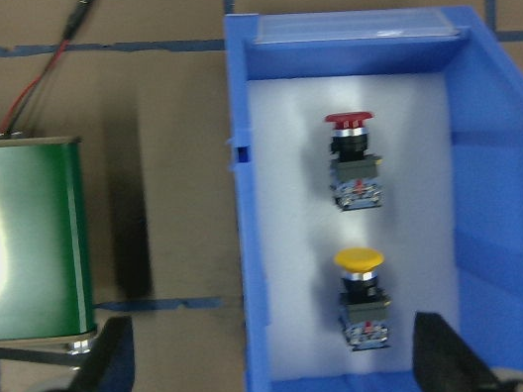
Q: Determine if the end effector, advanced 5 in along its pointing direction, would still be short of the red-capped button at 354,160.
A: yes
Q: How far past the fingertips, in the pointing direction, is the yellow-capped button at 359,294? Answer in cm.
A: 21.7
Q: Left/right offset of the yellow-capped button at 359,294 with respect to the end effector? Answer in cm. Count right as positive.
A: +9.0
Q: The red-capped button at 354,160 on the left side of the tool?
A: no
